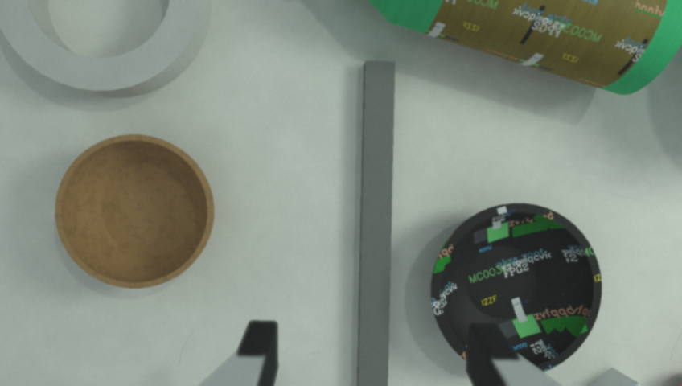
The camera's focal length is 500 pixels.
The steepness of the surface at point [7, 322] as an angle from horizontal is 0°.
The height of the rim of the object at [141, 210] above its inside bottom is 1.0 in.
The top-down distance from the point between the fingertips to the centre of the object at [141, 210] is 4.5 in.
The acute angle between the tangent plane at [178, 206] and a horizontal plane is 0°.
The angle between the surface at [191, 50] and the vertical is 0°.
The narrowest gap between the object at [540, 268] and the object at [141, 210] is 4.9 in.
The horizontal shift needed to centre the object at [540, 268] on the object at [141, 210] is 8.5 in.
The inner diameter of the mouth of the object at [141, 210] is 3.0 in.
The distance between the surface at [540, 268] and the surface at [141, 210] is 9.6 in.
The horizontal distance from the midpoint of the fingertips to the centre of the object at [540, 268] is 4.0 in.
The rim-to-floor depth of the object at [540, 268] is 0.9 in.
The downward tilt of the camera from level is 86°.
